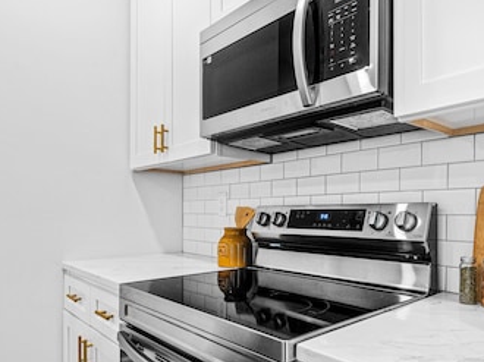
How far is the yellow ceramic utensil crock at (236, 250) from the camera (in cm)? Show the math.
Edges: (234, 226), (234, 268)
True size ≈ 19.1 cm
Size in pixels = 268 − 226 = 42 px
Focal length ≈ 420 px
Depth = focal length × true size ÷ size in pixels = 420 × 19.1 ÷ 42 = 191.0 cm
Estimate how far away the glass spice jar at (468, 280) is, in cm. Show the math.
Edges: (468, 256), (468, 304)
True size ≈ 13.5 cm
Size in pixels = 304 − 256 = 48 px
Depth = focal length × true size ÷ size in pixels = 420 × 13.5 ÷ 48 = 118.1 cm
